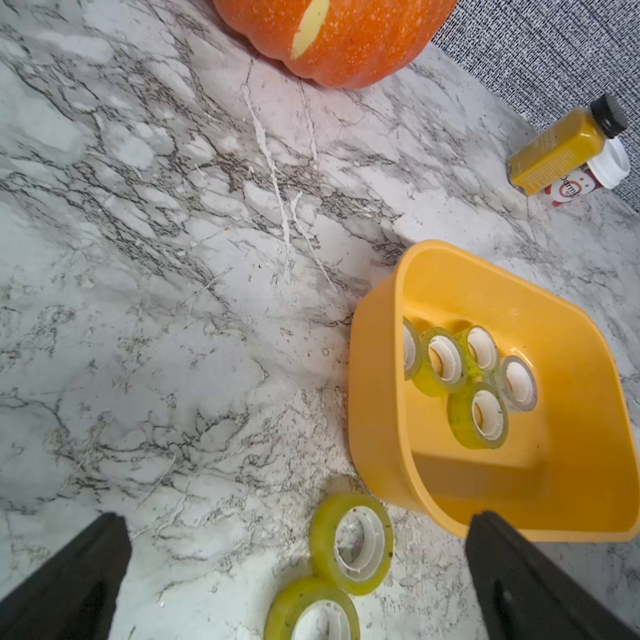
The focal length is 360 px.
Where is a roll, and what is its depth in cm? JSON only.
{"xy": [357, 574], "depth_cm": 19.6}
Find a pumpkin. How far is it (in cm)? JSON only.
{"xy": [342, 43], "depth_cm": 24.1}
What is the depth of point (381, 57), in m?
0.258
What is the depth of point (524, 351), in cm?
33.0
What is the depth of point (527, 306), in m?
0.282
